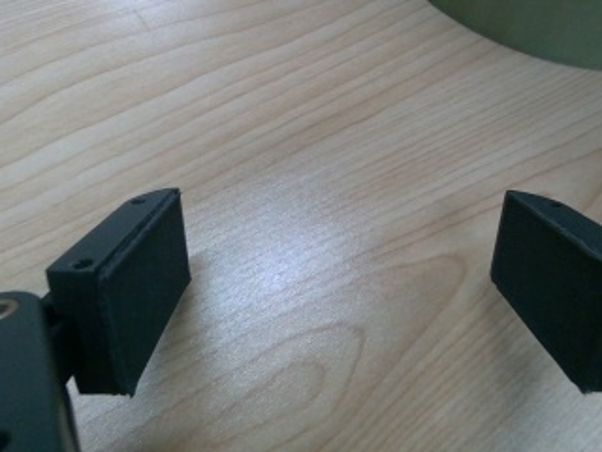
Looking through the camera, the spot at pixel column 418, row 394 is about 9.9 centimeters away.
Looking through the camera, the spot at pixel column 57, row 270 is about 6.5 centimeters away.
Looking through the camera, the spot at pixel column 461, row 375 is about 10.1 centimeters away.
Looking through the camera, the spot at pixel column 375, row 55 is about 15.3 centimeters away.
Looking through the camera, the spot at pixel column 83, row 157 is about 12.5 centimeters away.
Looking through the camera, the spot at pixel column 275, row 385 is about 9.8 centimeters away.
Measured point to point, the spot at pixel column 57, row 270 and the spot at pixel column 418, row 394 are 8.2 centimeters apart.
